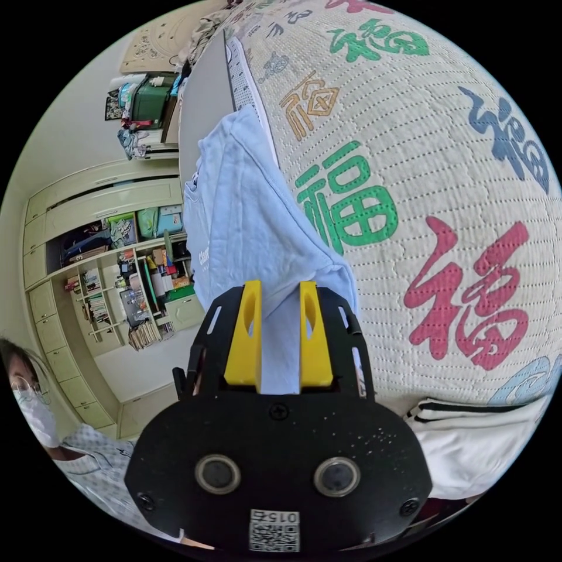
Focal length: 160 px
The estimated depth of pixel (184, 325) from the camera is 2.5 meters.
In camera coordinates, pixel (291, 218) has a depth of 0.2 meters.
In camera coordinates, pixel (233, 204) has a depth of 0.3 meters.
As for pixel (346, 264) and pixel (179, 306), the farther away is pixel (179, 306).
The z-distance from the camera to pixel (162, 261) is 2.2 meters.
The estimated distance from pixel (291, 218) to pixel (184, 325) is 2.9 meters.
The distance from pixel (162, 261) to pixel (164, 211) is 0.9 meters.
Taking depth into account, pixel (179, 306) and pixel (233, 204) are 2.7 meters apart.
